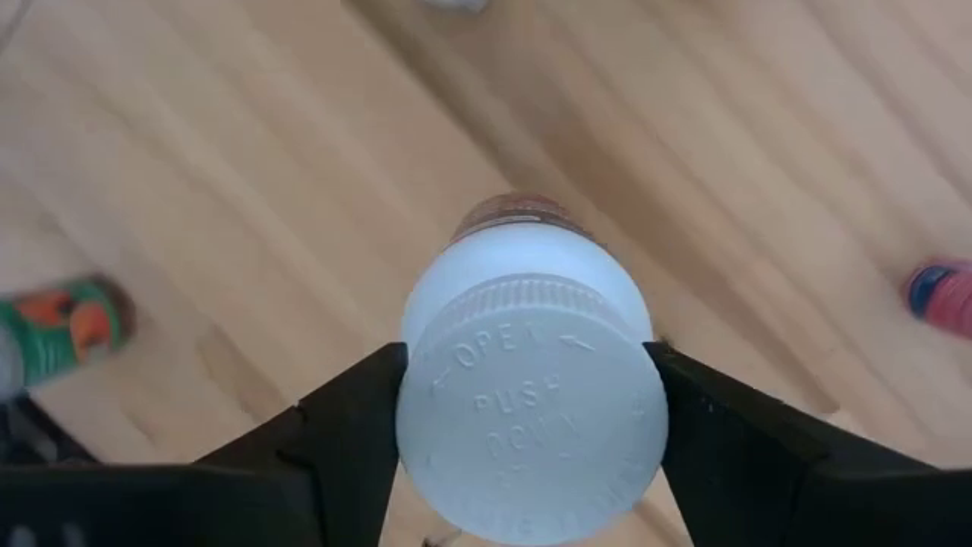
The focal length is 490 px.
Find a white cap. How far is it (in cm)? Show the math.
Location: (535, 409)
Opposite edges: (438, 315), (618, 513)
Size in pixels = sqrt((618 - 438)**2 + (513 - 315)**2) = 268 px
Actual size ~ 5.2 cm
Distance = focal length * actual size / size in pixels = 490 * 5.2 / 268 = 9.5 cm
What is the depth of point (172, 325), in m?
0.373
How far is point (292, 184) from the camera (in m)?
0.281
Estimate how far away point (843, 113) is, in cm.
26.4
